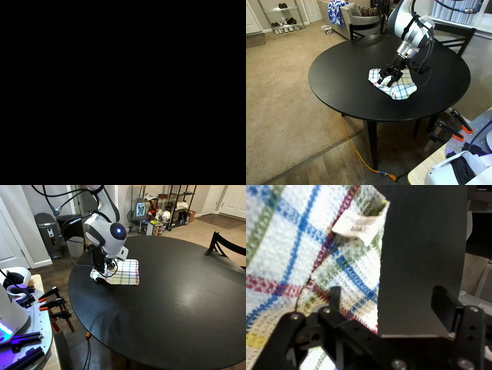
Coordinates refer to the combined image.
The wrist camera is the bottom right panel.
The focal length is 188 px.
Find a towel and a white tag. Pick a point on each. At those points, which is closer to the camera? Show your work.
Towel: pixel (273, 236), depth ≈ 10.6 cm
White tag: pixel (357, 227), depth ≈ 14.1 cm
Comparison: 10.6 < 14.1
Answer: towel
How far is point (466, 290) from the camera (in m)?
2.942
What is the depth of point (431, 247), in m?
0.255
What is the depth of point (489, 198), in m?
1.104
